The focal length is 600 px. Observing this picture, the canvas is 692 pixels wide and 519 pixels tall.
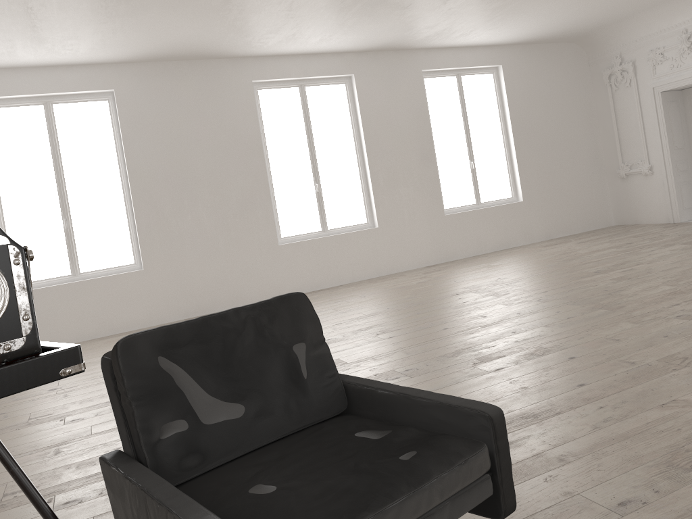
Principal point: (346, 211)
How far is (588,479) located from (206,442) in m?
1.59

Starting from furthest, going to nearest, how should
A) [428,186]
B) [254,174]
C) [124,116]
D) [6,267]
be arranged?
[428,186] → [254,174] → [124,116] → [6,267]

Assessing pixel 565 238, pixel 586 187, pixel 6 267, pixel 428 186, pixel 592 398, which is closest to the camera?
pixel 6 267

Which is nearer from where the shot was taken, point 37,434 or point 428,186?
point 37,434

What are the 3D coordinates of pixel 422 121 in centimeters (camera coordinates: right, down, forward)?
(136, -160, 1060)

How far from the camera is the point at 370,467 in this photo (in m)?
1.72

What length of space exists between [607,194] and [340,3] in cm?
756

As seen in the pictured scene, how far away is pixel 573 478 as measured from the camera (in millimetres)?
2502

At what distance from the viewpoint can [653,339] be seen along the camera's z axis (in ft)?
13.9

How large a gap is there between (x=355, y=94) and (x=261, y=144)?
1918mm

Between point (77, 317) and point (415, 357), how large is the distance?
18.1 feet

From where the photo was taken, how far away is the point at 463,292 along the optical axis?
7317 mm

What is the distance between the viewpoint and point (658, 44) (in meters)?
10.8

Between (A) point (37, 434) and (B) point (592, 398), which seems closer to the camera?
(B) point (592, 398)

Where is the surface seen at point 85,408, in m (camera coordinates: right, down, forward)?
(-2.09, 1.58, 4.80)

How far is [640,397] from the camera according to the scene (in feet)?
10.7

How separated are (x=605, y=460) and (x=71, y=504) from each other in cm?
260

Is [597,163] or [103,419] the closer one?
[103,419]

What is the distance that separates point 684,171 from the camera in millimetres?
11057

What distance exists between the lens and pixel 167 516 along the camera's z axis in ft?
5.02

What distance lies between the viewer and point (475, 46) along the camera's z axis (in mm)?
11100

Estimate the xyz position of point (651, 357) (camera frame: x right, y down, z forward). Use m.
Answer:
(1.97, 0.94, 3.85)

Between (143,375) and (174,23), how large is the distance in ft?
20.5
